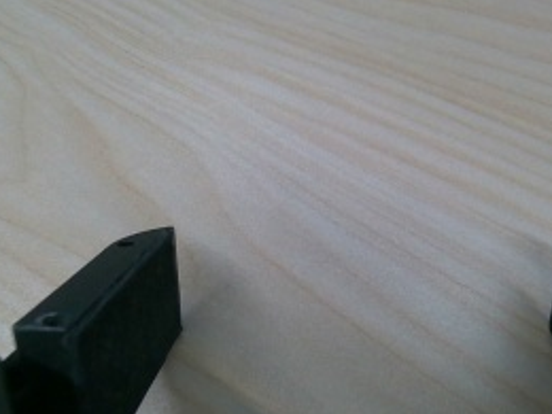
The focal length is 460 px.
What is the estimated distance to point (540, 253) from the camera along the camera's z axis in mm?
103

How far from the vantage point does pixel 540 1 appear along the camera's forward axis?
14.7 centimetres

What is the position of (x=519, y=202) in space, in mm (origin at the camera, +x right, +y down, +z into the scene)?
(61, -1, 110)

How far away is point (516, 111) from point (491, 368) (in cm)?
7.3

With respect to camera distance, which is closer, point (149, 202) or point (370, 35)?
point (149, 202)

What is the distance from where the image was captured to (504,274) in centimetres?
10.1

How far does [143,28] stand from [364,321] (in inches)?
4.54

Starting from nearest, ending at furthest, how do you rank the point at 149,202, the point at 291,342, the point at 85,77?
the point at 291,342, the point at 149,202, the point at 85,77

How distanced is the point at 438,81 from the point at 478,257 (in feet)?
0.18

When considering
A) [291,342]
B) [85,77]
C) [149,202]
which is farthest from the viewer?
[85,77]

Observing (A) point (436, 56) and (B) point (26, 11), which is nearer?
(A) point (436, 56)

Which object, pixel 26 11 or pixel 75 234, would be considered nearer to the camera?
pixel 75 234

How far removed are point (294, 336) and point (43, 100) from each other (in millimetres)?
100

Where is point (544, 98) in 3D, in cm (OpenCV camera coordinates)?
(7.7, -3.1, 12.6)

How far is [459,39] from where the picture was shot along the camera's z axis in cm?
14.1

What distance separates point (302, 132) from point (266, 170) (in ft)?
0.05

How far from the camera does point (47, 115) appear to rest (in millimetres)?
136

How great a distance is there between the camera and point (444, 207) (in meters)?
0.11

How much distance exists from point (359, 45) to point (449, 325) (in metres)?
0.09

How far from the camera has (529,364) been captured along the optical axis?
91 mm

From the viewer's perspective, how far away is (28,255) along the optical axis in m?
0.11

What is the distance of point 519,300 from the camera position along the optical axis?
0.10 meters

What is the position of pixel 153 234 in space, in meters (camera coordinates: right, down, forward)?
(-0.021, 0.005, 0.084)
